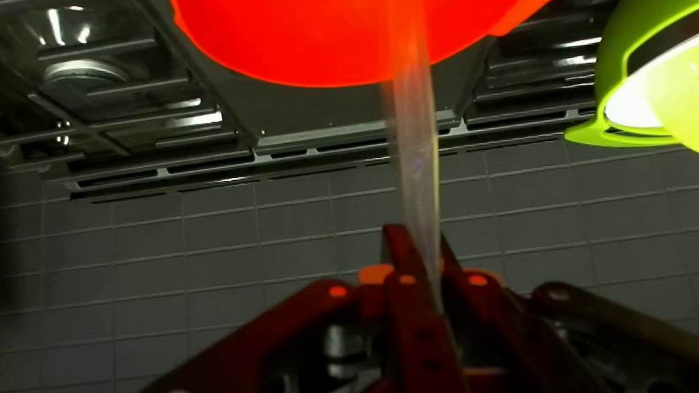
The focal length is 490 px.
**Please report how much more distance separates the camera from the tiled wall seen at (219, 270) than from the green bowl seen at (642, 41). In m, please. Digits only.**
0.341

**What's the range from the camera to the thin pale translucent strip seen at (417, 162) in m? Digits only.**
0.149

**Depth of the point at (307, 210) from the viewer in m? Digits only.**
0.620

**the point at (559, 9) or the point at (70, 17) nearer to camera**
point at (70, 17)

